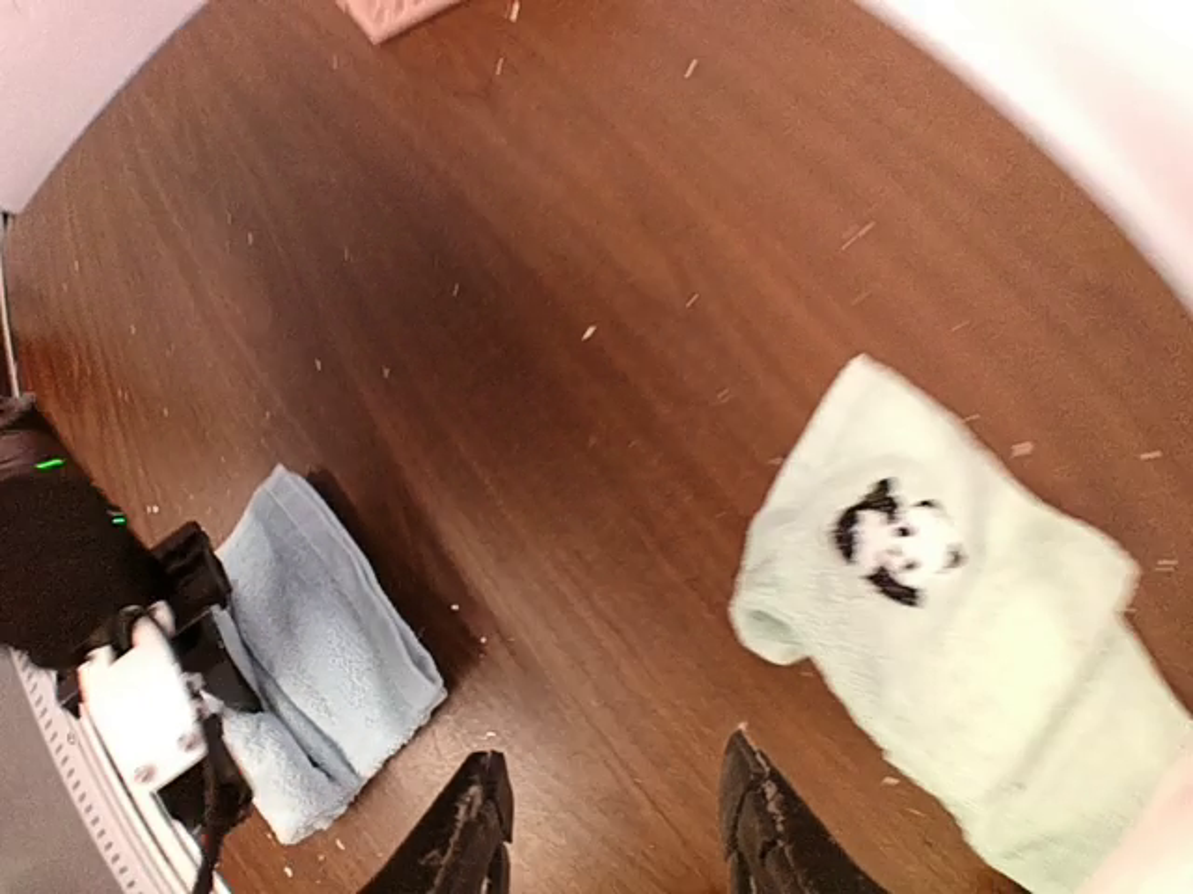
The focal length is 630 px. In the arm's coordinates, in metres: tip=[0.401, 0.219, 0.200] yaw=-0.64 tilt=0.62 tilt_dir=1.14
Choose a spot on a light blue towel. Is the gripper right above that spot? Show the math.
Light blue towel: at (345, 680)
Going straight down, the gripper lands at: (679, 641)
Offset right in the picture ≈ -0.169 m
Offset up in the picture ≈ -0.025 m
Picture right, in the arm's axes = (cos(yaw), sin(yaw)) = (cos(-0.64), sin(-0.64)) = (0.802, -0.597)
Picture up, in the arm's axes = (-sin(yaw), cos(yaw)) = (0.597, 0.802)
Move = offset right × picture right + offset up × picture up = -0.169 × (0.802, -0.597) + (-0.025) × (0.597, 0.802) = (-0.150, 0.081) m
Goal = tip + move = (0.401, 0.219) + (-0.150, 0.081) = (0.251, 0.300) m
Distance to move = √((-0.150)² + 0.081²) = 0.170 m
Lined up (within 0.02 m)? 0.170 ≥ 0.02, so no
